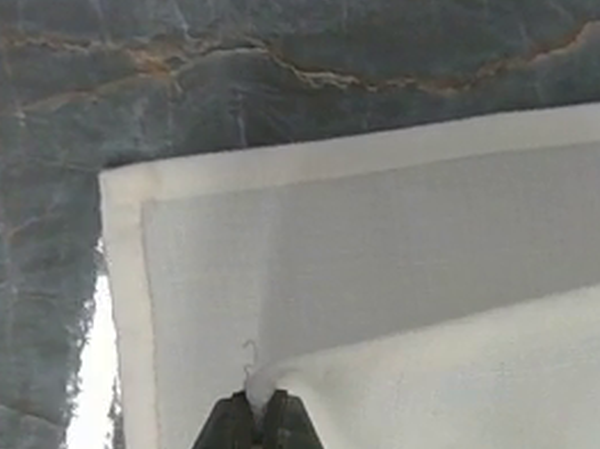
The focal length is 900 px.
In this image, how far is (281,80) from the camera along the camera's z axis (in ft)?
0.74

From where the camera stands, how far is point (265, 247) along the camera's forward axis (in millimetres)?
231

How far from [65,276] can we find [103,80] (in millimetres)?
51

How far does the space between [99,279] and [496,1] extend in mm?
121

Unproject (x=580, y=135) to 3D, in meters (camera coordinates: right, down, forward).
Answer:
(0.071, -0.022, 0.231)

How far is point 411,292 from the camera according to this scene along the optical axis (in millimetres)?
234

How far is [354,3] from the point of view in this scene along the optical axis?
0.22m

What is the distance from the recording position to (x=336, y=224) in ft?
0.76

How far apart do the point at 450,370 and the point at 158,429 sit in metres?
0.08

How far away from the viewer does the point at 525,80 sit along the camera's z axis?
0.23m

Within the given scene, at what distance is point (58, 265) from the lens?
22.8 centimetres

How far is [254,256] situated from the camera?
23.1 cm

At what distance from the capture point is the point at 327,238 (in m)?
0.23

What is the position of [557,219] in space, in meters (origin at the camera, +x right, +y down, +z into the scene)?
(0.066, -0.001, 0.233)

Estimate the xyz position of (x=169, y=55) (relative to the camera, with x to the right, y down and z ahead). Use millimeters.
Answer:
(-32, -41, 222)

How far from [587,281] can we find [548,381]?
28mm

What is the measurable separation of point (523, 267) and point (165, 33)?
0.355 ft
